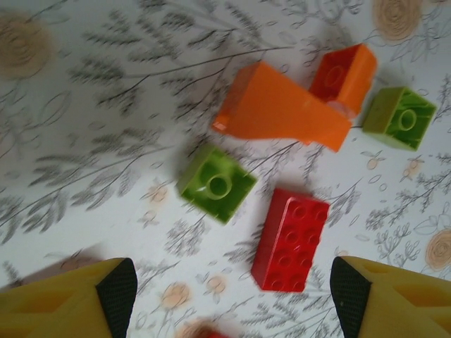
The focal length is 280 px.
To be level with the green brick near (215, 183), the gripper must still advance 2.4 inches.
